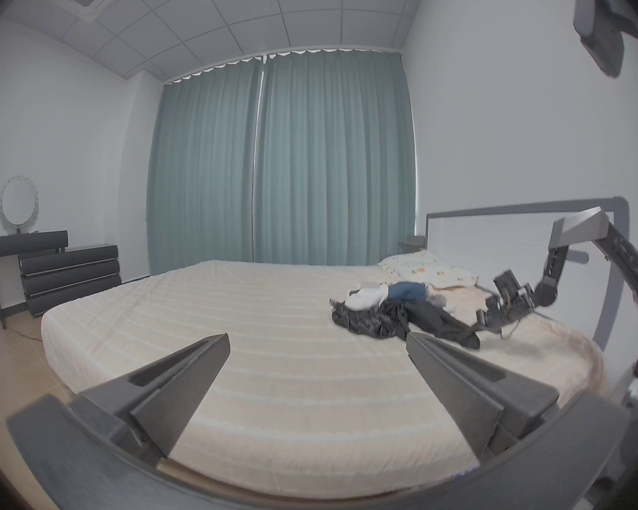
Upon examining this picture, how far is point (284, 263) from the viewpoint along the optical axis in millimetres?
2034

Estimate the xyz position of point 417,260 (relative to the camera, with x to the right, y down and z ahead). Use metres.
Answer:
(0.720, 0.045, 1.328)

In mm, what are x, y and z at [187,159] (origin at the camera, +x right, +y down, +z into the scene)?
(-1614, -1154, 1913)

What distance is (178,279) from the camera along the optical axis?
3.451 ft

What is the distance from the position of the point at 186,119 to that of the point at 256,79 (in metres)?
1.044

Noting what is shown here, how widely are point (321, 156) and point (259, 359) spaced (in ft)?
6.199

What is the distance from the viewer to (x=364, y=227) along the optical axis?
1926mm

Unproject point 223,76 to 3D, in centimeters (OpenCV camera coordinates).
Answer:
(-122.9, -227.9, 170.8)

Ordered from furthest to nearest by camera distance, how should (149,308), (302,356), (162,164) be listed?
1. (162,164)
2. (149,308)
3. (302,356)

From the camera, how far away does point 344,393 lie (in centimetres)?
36.3

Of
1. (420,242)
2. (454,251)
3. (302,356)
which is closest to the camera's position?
(302,356)

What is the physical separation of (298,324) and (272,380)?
278mm

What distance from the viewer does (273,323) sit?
0.656 m

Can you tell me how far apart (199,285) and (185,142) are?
6.794ft

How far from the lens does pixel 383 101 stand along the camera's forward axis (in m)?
1.693

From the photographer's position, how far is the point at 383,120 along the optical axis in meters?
1.732

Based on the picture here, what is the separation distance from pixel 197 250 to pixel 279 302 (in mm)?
1807

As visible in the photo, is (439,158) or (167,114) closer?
(439,158)

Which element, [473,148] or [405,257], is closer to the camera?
[473,148]

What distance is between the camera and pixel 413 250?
1.730m

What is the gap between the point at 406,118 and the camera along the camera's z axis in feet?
5.549

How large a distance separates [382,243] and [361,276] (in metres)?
0.818

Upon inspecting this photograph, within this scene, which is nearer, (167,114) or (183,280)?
(183,280)
